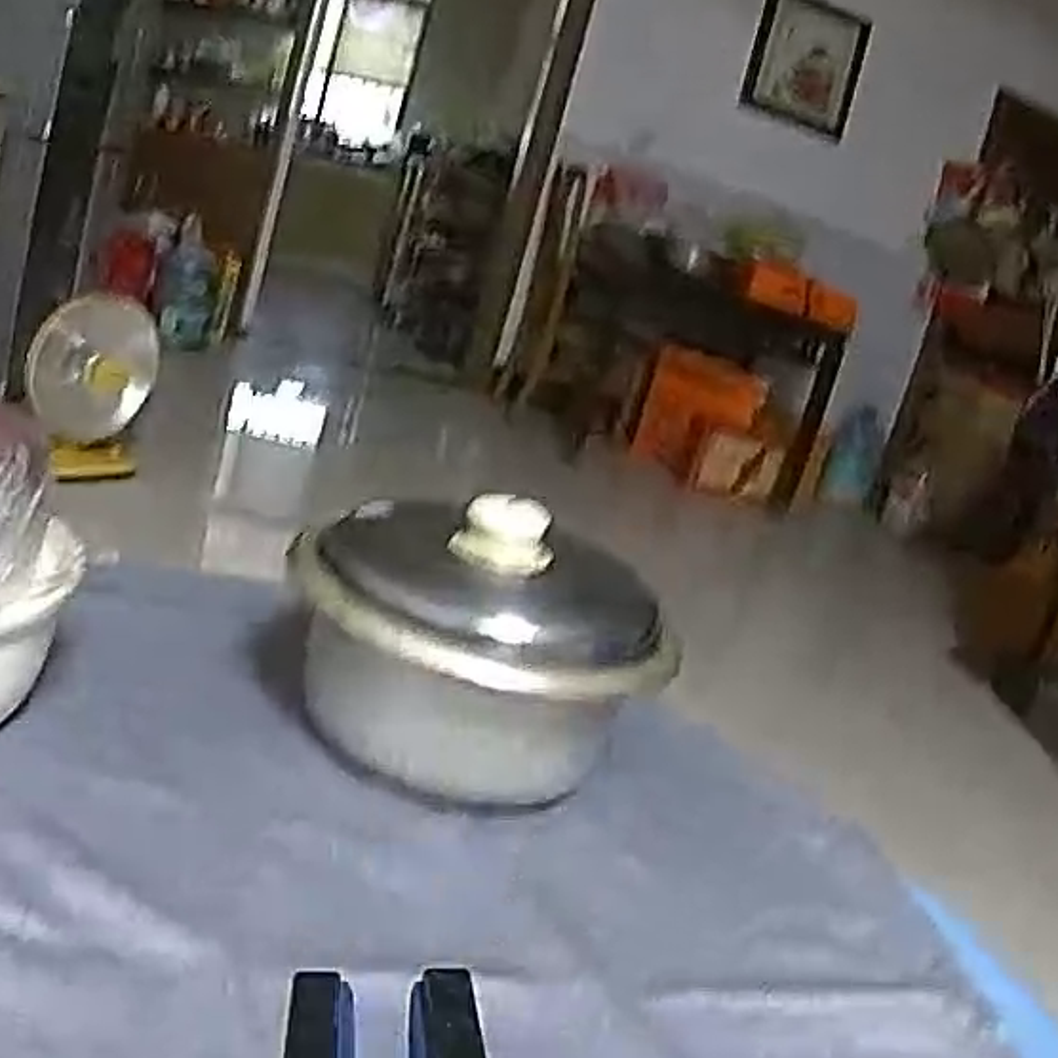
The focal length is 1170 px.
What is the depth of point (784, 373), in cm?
415.5
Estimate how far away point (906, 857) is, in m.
2.039
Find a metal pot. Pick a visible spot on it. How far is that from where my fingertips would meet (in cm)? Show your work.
Where the fingertips would meet: at (358, 1008), depth: about 13.1 cm
Metal pot: at (474, 657), depth: about 56.2 cm
Ahead = object depth - fingertip depth = 56.2 - 13.1 = 43.1 cm
Right of the fingertips: about 5.5 cm
Down from the fingertips: about -5.7 cm
Distance = sqrt(ahead^2 + right^2 + down^2) = sqrt(43.1^2 + 5.5^2 + (-5.7)^2) = 43.8 cm
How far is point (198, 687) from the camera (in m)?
0.670
